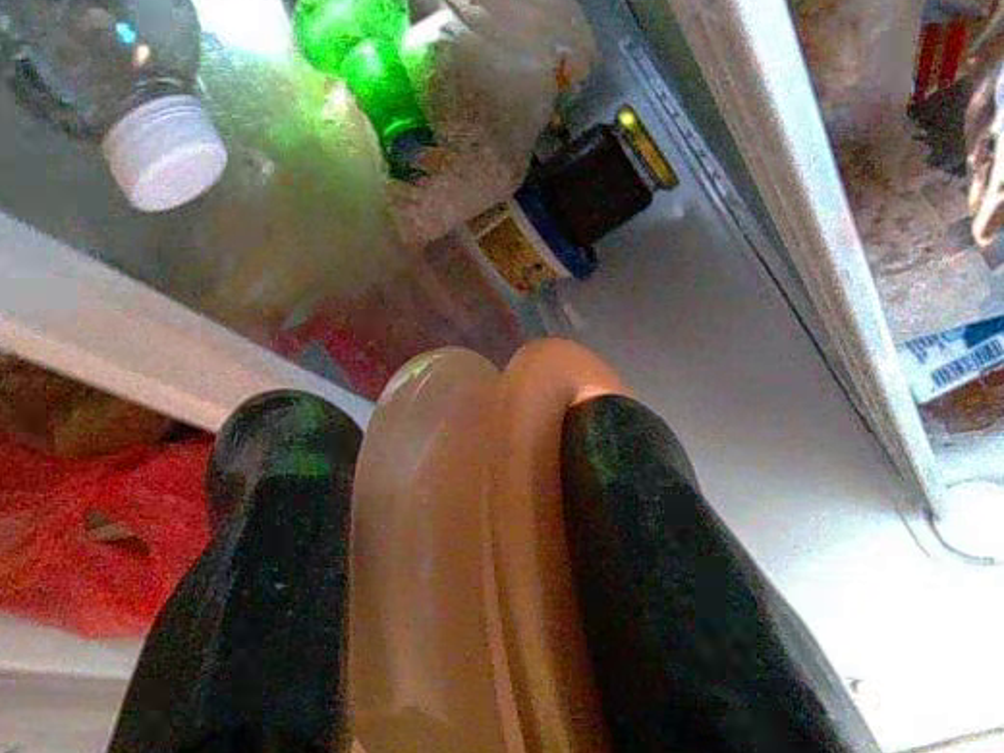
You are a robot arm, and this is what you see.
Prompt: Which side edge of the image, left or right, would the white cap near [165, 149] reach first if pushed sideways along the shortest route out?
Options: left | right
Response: left

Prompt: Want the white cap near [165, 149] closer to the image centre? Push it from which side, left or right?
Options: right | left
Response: left

